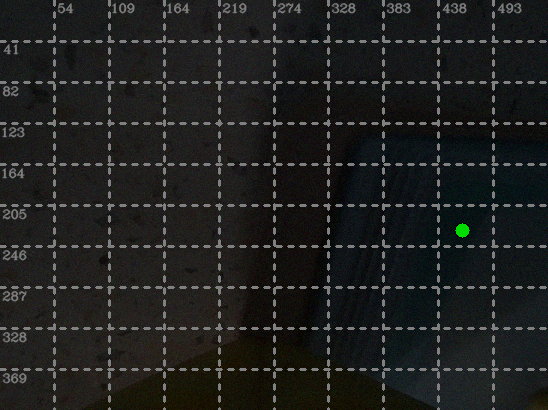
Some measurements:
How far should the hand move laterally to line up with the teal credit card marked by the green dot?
To line the gripper up with the teal credit card marked by the green dot, it needs to move 1.4 inches right.

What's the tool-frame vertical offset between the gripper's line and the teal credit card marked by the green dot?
In the gripper's frame, the teal credit card marked by the green dot's up/down displacement from the approach line is 1.1 inches up.

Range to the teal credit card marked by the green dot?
Measured from the camera, the teal credit card marked by the green dot is 3.3 inches away.

